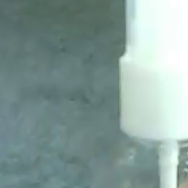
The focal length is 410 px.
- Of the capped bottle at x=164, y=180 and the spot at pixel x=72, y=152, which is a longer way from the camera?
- the spot at pixel x=72, y=152
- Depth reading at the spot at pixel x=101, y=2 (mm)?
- 502 mm
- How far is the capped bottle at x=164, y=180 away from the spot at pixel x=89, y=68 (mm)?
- 323 mm
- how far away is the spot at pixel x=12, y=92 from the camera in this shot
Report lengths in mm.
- 408 mm
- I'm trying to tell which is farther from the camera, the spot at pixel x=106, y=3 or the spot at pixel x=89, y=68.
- the spot at pixel x=106, y=3
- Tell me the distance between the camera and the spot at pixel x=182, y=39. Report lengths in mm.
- 95 mm
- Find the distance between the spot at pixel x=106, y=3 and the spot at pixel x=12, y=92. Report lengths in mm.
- 165 mm
